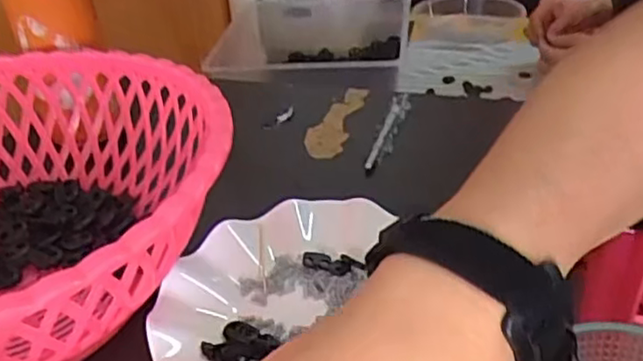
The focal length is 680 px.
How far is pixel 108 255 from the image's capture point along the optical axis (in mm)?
301

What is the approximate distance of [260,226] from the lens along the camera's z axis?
0.453m

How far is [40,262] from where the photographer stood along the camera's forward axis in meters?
0.436

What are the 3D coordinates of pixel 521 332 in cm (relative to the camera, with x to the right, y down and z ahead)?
(6.6, 5.0, 22.6)

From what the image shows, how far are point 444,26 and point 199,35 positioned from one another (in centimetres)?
49.0

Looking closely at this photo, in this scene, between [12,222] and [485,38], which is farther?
[485,38]

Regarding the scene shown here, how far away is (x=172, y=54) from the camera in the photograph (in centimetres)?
120.0

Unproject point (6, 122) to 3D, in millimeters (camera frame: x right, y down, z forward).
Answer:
(-234, -43, 507)

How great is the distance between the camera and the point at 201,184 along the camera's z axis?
35.2cm

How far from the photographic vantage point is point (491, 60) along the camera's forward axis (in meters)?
1.207

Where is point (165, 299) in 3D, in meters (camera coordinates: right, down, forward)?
(-0.091, 0.069, 0.396)

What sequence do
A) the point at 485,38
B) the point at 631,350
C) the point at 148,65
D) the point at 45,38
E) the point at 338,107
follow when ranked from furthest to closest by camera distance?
the point at 485,38, the point at 631,350, the point at 338,107, the point at 45,38, the point at 148,65

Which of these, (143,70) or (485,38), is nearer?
(143,70)

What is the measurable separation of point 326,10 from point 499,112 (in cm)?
65.3

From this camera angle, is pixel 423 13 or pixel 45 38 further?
pixel 423 13

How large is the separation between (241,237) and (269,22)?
86.5 cm

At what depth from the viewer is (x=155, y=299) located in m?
0.391

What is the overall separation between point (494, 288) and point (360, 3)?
1.017 m

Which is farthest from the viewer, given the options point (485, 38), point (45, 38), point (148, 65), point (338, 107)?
point (485, 38)

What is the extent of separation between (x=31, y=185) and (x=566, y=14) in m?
0.874

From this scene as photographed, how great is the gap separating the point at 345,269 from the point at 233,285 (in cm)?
7.0

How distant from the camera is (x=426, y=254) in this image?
0.241 meters

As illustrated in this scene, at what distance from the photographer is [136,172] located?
1.619 ft
